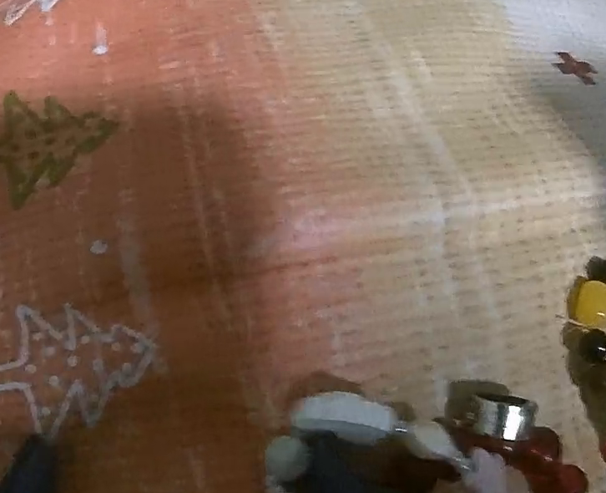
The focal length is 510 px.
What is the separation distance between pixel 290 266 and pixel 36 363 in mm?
64

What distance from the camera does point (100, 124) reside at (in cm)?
13.3

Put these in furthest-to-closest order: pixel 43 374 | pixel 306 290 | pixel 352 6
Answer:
pixel 352 6 → pixel 306 290 → pixel 43 374

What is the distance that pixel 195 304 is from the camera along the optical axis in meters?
0.12

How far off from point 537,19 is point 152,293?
18.8 cm

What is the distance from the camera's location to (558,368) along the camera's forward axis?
12.6cm

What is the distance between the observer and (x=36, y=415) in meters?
0.10

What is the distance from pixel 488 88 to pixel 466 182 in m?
0.04

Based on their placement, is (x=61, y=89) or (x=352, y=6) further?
(x=352, y=6)

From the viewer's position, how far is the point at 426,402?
11.6 centimetres

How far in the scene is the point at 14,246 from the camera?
114mm

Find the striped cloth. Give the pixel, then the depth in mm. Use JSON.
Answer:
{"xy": [380, 104], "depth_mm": 149}

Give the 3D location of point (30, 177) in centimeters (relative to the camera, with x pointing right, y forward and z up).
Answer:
(-7.1, 12.2, 2.0)

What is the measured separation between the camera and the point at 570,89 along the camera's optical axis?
6.66 inches

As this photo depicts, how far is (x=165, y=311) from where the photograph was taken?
11.4cm

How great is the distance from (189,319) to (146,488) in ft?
0.13

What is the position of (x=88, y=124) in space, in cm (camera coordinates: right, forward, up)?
(-5.8, 13.2, 3.6)

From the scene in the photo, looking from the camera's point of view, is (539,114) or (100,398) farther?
(539,114)
